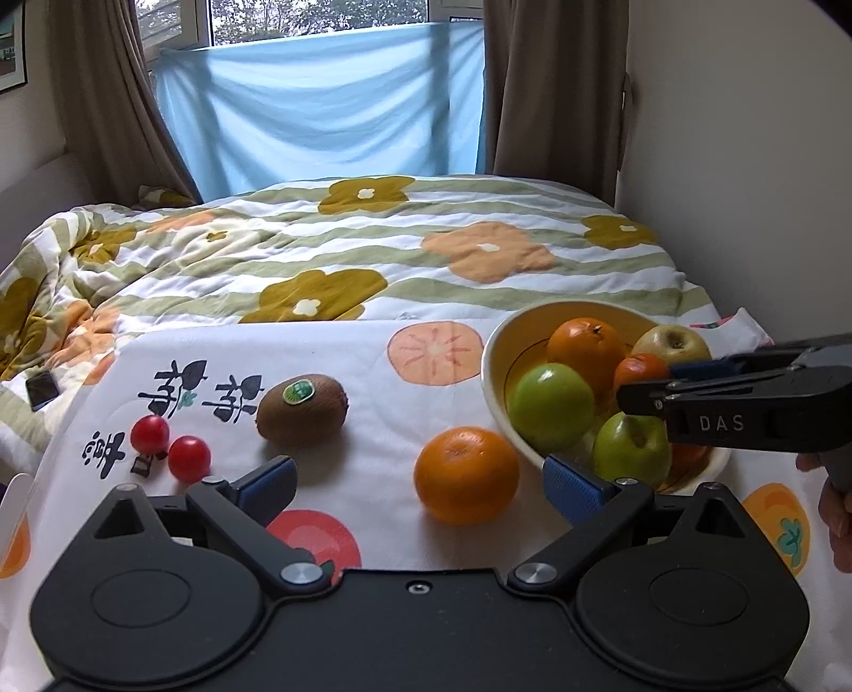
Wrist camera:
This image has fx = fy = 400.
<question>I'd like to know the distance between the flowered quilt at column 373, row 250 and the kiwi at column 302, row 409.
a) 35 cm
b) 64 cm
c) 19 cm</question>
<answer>b) 64 cm</answer>
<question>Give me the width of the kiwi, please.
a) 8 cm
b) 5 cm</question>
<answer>b) 5 cm</answer>
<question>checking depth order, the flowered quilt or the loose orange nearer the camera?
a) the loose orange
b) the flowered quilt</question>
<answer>a) the loose orange</answer>
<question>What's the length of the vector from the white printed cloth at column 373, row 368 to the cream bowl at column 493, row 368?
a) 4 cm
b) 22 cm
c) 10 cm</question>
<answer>c) 10 cm</answer>
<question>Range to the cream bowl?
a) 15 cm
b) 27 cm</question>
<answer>b) 27 cm</answer>
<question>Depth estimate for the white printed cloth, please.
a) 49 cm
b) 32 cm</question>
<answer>b) 32 cm</answer>
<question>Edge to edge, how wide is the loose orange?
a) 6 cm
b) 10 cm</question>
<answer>a) 6 cm</answer>
